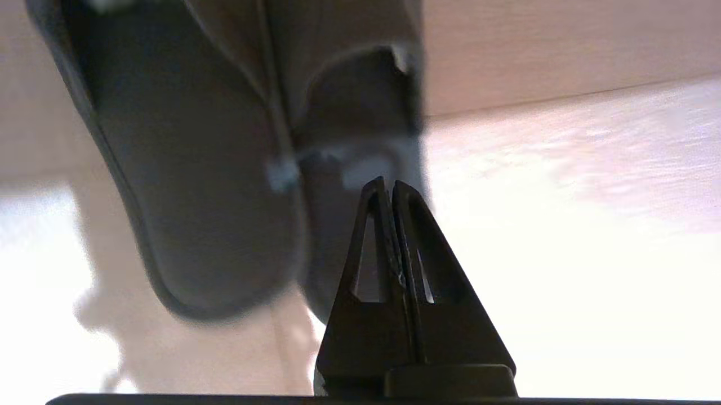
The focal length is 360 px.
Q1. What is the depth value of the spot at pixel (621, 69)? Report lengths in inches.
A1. 12 in

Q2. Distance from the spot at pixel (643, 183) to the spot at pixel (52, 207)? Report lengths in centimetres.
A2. 41 cm

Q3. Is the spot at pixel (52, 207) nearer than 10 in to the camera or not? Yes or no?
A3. Yes

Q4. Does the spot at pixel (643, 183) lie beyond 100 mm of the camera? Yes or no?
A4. Yes

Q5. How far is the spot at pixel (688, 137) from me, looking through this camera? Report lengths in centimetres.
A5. 33 cm

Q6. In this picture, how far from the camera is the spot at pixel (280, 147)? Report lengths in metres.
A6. 0.19 m

